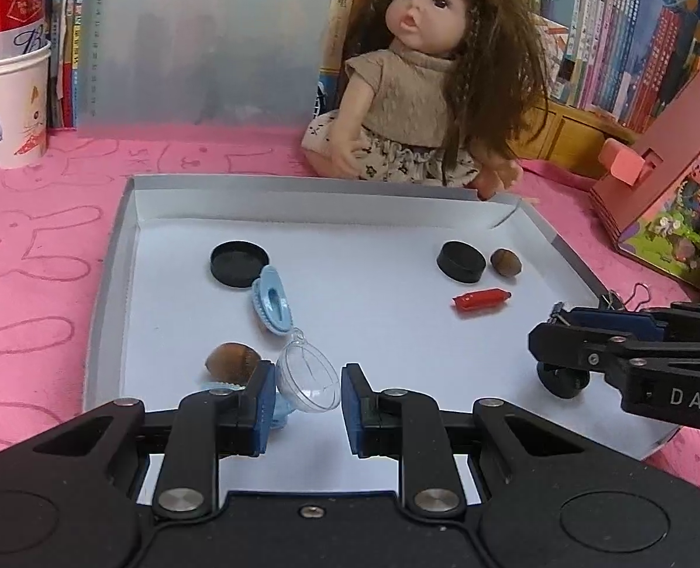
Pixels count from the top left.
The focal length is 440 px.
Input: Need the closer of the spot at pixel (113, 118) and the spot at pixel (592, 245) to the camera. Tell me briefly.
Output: That would be the spot at pixel (113, 118).
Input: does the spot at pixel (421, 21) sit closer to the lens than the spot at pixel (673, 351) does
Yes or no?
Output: No.
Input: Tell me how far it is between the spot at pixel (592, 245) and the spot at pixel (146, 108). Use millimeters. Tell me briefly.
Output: 454 mm or so.
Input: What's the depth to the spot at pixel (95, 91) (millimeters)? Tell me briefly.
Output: It's roughly 315 mm from the lens.
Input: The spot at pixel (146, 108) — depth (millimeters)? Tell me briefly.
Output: The spot at pixel (146, 108) sits about 344 mm away.
